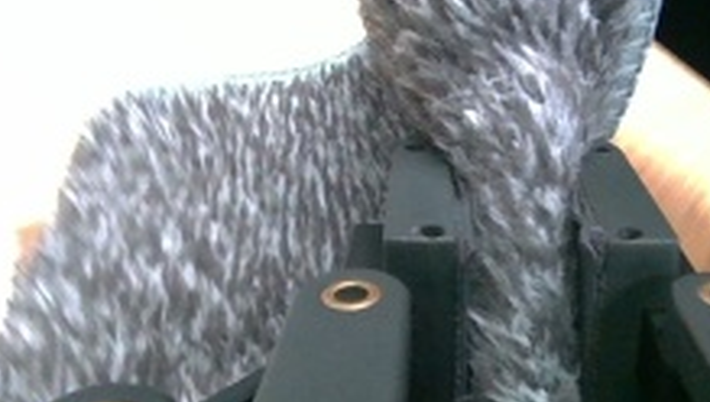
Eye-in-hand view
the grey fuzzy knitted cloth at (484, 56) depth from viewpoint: 0.100 m
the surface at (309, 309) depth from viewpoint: 0.077 m
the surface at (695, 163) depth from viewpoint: 0.377 m
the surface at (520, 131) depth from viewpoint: 0.095 m
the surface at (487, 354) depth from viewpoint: 0.088 m
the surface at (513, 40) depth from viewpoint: 0.099 m
